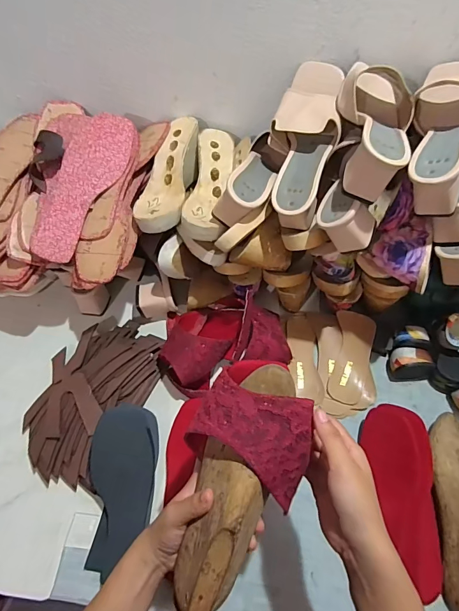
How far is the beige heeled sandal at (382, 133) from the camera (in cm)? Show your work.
Edge pixels: (371, 65), (371, 204)
True size ≈ 16.9 cm
Size in the image = 204 − 65 = 139 px
Focal length ≈ 380 px
Distance from the camera = focal length × true size ÷ size in the image = 380 × 16.9 ÷ 139 = 46.2 cm
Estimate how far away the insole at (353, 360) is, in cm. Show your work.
Edge pixels: (364, 315), (351, 409)
True size ≈ 15.6 cm
Size in the image = √((364 − 351)² + (409 − 315)²) = 95 px
Distance from the camera = focal length × true size ÷ size in the image = 380 × 15.6 ÷ 95 = 62.4 cm
